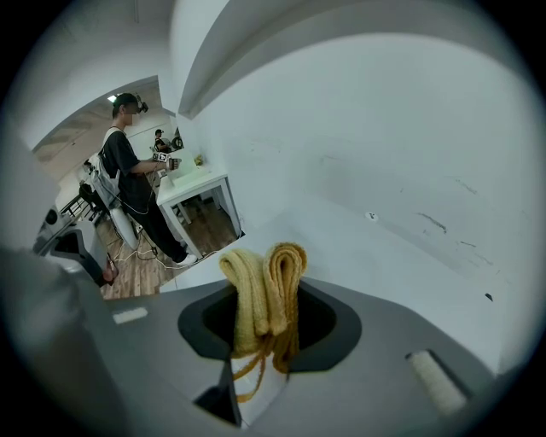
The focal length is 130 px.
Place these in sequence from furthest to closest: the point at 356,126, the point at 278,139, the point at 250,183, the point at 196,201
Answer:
the point at 196,201 > the point at 250,183 > the point at 278,139 > the point at 356,126

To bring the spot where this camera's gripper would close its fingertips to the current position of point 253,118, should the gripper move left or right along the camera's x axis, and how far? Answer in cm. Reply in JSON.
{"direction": "left", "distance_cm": 7.3}

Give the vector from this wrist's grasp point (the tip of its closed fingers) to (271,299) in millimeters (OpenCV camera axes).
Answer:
(6, -2, -37)

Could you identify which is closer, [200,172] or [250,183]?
[250,183]

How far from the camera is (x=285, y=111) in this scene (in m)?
0.342

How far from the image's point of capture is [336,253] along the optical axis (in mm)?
145

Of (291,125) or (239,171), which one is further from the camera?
(239,171)

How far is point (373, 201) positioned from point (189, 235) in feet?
6.498

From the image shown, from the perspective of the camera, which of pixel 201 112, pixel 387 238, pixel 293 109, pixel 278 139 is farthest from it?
pixel 201 112

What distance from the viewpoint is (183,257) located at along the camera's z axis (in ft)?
4.321

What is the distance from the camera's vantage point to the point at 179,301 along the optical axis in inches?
2.02

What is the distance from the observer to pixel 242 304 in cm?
6.8

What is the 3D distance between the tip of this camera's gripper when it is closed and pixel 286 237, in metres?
0.074

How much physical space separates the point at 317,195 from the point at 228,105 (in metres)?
0.688

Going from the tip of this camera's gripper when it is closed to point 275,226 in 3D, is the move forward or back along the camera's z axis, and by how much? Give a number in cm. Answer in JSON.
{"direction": "forward", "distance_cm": 8.5}

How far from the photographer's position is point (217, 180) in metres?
1.034

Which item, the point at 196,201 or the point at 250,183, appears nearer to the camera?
the point at 250,183

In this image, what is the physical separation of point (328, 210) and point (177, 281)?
0.800 feet

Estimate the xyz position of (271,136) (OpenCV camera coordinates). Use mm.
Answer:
(-4, -295, 443)

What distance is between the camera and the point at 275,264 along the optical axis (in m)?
0.078

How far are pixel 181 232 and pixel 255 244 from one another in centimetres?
118.1

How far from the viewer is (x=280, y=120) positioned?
14.81 inches

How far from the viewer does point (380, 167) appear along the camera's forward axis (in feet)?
0.726

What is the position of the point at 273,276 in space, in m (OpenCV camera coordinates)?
(0.000, 0.038, 0.074)

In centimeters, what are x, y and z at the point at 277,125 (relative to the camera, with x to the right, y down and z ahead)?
(1.7, -30.9, 39.3)

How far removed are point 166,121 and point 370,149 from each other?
5015 millimetres

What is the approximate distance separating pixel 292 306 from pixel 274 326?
0.017 metres
